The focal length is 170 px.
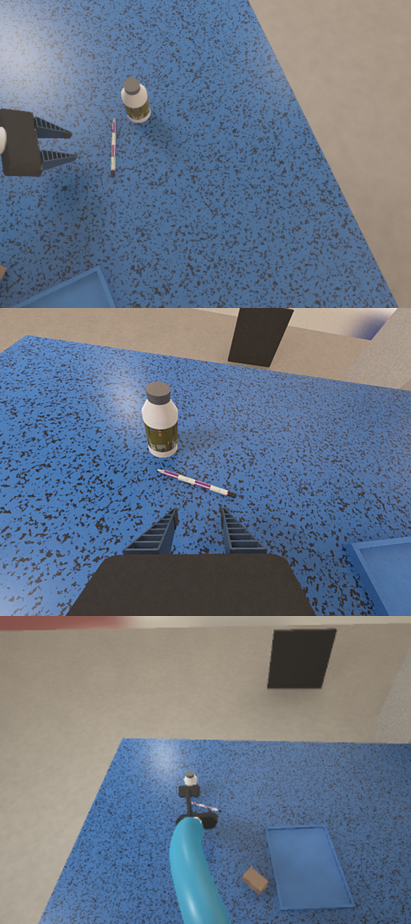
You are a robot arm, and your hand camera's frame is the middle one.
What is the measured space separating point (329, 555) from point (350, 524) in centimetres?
7.0

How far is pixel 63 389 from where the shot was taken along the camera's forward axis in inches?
14.04

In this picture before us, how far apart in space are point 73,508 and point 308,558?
0.321 metres

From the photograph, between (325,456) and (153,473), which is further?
(325,456)

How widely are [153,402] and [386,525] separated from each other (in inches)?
15.86

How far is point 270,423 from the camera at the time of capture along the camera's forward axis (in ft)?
1.267

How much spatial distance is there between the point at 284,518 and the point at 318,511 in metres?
0.063

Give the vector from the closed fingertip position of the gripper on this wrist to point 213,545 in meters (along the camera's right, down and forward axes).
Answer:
(0.017, 0.053, 0.038)

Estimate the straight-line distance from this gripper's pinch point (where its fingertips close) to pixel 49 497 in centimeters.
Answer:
20.7

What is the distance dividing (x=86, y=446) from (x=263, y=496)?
29.9 centimetres

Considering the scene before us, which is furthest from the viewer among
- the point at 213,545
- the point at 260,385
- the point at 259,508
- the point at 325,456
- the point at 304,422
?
the point at 260,385

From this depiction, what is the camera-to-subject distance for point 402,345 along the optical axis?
0.994 m

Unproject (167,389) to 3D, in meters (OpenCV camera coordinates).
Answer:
(-0.048, -0.090, 0.219)

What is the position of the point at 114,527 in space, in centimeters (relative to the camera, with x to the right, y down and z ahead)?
(-11.6, 8.4, 22.4)

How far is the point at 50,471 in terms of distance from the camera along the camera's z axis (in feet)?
0.835

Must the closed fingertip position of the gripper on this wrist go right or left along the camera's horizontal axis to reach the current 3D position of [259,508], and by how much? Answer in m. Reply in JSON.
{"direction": "right", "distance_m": 0.090}

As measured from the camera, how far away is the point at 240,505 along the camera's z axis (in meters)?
0.265

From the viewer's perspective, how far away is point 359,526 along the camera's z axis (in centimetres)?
27.4

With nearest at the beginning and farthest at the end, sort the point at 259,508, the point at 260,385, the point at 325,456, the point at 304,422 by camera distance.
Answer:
the point at 259,508, the point at 325,456, the point at 304,422, the point at 260,385

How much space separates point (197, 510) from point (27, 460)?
263mm

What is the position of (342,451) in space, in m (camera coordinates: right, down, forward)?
(0.287, -0.022, 0.368)

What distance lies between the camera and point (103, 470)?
0.267m

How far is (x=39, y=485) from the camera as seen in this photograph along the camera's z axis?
0.792 ft

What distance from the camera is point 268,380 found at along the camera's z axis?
0.495m

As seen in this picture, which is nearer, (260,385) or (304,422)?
(304,422)

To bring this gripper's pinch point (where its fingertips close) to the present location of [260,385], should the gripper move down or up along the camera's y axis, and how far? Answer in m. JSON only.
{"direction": "up", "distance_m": 0.261}
